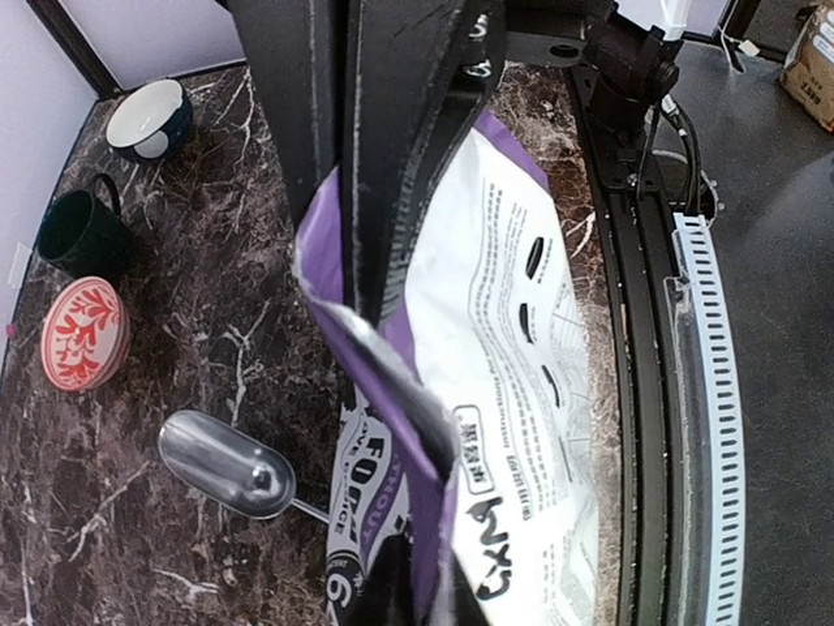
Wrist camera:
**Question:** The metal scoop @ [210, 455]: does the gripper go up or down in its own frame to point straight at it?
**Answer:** down

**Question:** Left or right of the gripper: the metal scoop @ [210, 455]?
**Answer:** left

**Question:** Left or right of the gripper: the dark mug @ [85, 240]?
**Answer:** left

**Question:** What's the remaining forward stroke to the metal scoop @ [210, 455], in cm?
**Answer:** 17.6 centimetres

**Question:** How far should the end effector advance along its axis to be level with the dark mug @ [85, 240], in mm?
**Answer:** 293 millimetres

